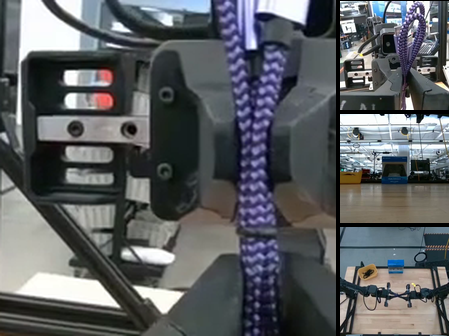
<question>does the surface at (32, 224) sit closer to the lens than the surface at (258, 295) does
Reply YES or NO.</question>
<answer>NO.</answer>
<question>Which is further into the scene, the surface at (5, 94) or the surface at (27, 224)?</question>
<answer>The surface at (27, 224).</answer>
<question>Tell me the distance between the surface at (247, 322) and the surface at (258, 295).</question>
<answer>0.5 cm.</answer>
